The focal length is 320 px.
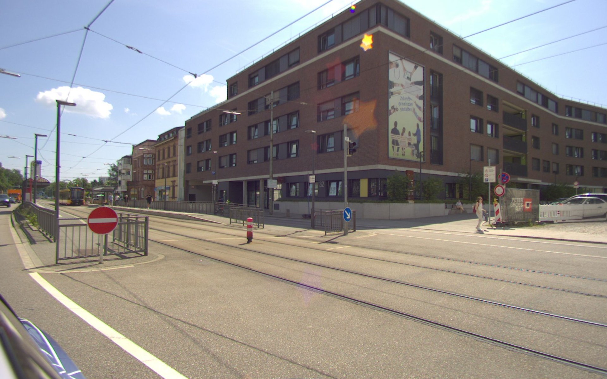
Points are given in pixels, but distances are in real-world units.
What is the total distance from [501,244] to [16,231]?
18.3m

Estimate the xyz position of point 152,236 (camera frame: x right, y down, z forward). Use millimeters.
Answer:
(-5739, 1840, 12376)

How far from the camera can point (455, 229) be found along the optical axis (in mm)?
16750

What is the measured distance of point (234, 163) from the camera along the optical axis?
138 ft

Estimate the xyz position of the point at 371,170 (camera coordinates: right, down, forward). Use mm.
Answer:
(5715, -1377, 24729)

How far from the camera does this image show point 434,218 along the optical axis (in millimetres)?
24158

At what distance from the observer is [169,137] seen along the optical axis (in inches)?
2452

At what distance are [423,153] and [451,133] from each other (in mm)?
5055

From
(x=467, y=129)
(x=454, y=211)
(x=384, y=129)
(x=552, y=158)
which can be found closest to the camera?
(x=384, y=129)

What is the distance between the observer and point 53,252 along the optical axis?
26.2 ft

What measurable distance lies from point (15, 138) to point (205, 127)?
22.6m

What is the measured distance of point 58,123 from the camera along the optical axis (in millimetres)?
10494

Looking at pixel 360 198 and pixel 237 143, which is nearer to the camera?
pixel 360 198

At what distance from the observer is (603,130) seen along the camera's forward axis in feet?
177

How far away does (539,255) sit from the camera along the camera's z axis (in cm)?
824

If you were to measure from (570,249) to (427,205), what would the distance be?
14880 millimetres

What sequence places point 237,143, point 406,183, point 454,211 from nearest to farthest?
point 406,183, point 454,211, point 237,143

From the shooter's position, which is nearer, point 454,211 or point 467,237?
point 467,237

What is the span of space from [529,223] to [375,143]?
36.1 feet

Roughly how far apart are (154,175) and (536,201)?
71.9 m

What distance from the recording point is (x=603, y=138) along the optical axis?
180 ft

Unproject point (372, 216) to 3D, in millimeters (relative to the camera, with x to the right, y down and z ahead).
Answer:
(5452, 2024, 23236)

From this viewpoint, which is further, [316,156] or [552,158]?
[552,158]
